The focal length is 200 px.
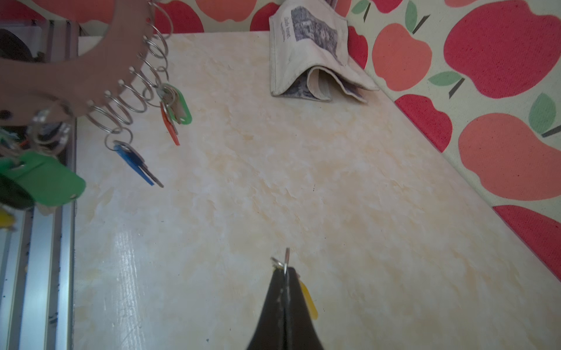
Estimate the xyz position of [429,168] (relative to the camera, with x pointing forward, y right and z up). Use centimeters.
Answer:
(45.0, 33.4, -0.4)

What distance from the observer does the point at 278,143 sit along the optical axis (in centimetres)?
40.2

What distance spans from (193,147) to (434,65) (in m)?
0.59

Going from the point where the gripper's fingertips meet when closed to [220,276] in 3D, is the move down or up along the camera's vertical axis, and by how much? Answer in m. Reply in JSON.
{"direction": "down", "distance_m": 0.088}

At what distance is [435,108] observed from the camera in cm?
50.6

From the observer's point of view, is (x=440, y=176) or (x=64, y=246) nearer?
(x=64, y=246)

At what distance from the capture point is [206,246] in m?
0.28

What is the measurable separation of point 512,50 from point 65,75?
642mm

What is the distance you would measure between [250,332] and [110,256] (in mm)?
200

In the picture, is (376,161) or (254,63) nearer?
(376,161)

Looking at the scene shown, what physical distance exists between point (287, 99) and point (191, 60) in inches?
9.93

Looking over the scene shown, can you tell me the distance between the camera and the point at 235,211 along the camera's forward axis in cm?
31.4

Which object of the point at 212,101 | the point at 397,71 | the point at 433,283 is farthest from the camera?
the point at 397,71

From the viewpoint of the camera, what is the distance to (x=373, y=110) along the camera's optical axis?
520mm

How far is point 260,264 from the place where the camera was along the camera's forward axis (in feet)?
0.92

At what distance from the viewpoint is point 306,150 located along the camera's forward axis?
0.41 m

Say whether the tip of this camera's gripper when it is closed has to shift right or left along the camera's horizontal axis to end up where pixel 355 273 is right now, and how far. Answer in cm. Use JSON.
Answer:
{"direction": "right", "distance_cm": 11.1}

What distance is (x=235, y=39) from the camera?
0.57 meters

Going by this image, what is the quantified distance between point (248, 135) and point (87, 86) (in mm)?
275

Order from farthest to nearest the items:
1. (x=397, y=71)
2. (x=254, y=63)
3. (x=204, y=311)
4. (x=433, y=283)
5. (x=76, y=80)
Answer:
1. (x=397, y=71)
2. (x=254, y=63)
3. (x=433, y=283)
4. (x=204, y=311)
5. (x=76, y=80)

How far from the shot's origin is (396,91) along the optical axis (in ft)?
1.91

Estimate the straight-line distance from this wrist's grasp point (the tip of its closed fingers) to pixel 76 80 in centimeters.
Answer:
16.7

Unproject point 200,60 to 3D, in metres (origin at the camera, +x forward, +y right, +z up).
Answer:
(0.489, -0.206, 0.248)

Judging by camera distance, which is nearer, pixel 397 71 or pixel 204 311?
pixel 204 311

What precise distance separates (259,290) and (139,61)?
0.27 m

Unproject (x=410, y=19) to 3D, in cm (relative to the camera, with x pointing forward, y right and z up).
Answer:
(50.3, 32.6, 35.5)

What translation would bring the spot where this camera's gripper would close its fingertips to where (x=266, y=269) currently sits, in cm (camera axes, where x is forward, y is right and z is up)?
(18.6, -2.3, -8.6)
